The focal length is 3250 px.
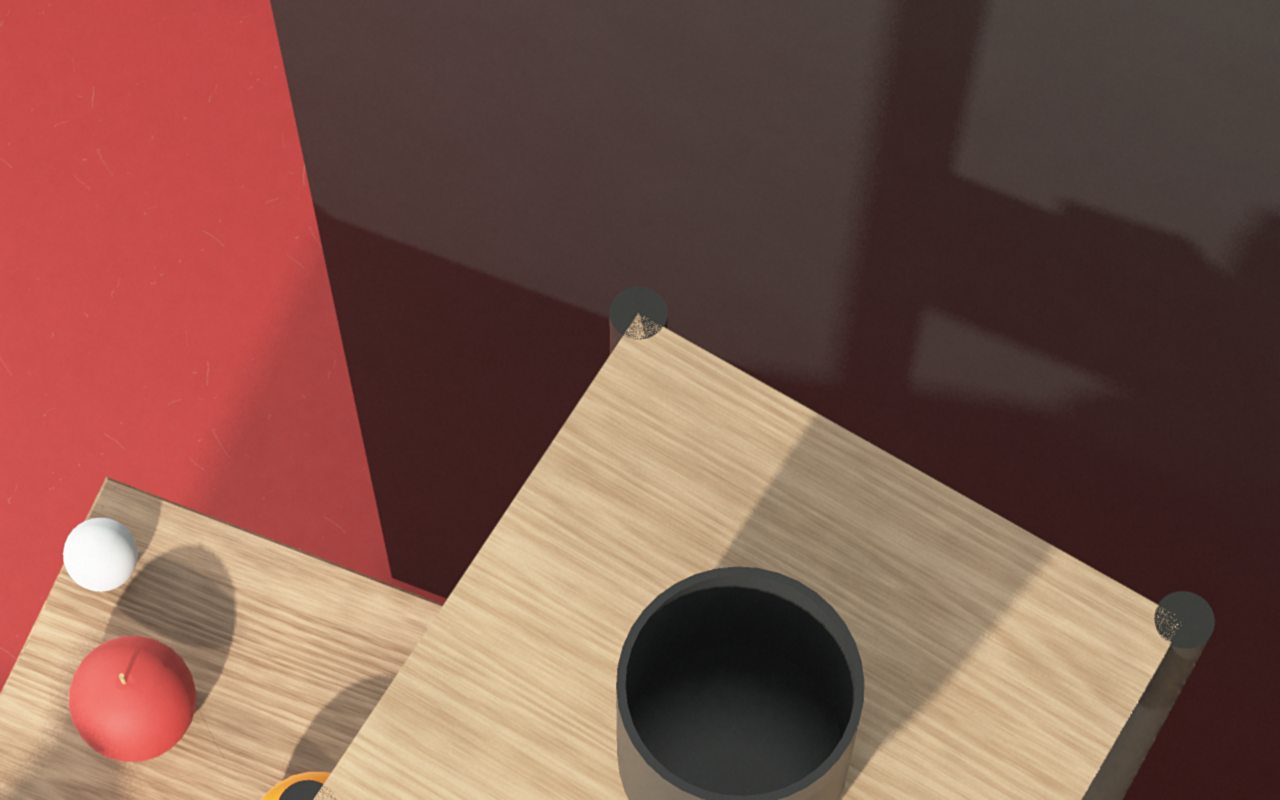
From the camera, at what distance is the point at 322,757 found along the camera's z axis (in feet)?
5.731

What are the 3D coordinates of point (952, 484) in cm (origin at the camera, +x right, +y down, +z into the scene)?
(20.0, 5.4, 208.0)

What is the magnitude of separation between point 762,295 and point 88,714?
48.3 centimetres

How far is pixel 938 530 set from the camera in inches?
44.79

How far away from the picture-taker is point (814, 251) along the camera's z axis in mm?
1845

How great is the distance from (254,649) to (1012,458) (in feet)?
1.667

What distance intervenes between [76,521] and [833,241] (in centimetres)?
113.0

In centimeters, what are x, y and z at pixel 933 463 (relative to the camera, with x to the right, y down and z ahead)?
(18.6, 4.0, 206.1)

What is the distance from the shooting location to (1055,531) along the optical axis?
2.085 m

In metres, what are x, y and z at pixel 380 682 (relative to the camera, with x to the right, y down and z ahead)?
(-0.141, 0.153, 1.762)

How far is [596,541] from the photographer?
1.136m

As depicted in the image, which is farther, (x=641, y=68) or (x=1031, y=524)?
(x=1031, y=524)

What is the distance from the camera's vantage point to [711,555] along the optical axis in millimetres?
1134

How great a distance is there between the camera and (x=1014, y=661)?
112.0cm

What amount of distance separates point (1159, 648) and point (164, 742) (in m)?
0.734

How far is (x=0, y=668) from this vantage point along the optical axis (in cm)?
272.0

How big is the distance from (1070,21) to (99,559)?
0.605 m

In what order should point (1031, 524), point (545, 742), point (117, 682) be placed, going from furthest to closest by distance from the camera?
point (1031, 524), point (117, 682), point (545, 742)

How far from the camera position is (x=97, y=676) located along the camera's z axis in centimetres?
170.2

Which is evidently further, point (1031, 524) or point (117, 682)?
point (1031, 524)

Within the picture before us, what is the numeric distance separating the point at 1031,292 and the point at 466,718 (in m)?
0.746

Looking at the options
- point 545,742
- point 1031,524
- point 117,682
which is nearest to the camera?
point 545,742
